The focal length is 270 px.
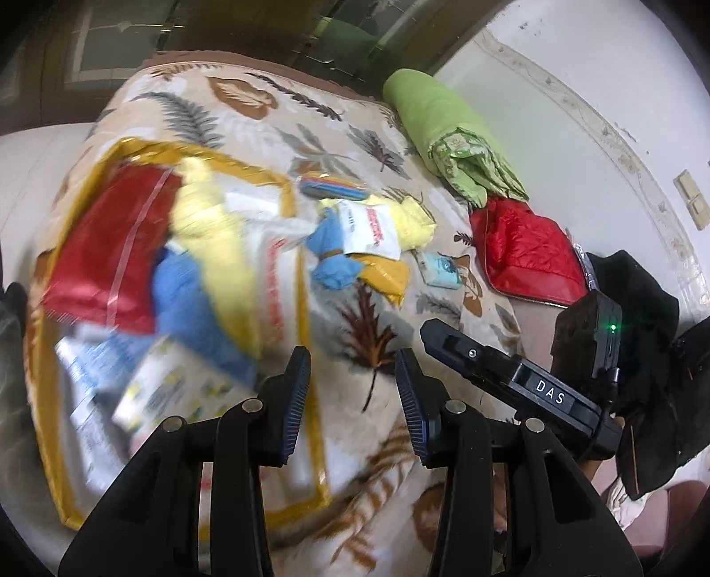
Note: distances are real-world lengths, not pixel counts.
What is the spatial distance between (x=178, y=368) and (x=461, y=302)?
384 millimetres

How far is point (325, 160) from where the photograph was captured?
376 mm

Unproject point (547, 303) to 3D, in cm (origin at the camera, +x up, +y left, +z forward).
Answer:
(-2.5, -38.8, 44.0)

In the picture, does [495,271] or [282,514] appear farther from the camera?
[495,271]

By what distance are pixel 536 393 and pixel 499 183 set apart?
0.628 meters

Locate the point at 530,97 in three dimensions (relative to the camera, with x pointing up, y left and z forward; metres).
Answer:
(0.700, -0.647, 0.644)

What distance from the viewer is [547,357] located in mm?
427

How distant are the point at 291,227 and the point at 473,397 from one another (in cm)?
31.2

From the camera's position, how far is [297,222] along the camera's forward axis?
0.688 feet

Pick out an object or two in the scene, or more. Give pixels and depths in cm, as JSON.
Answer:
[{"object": "yellow-rimmed bag", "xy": [291, 195], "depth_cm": 24.8}]

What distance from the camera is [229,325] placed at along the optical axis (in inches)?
5.87

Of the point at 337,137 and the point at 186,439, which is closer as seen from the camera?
the point at 186,439

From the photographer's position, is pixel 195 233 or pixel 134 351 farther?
pixel 195 233

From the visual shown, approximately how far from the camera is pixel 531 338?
45.8 centimetres

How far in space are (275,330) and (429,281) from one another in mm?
254

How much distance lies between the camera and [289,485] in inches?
5.79

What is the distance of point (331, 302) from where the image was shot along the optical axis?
272mm

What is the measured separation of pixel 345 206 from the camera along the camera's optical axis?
29.0cm
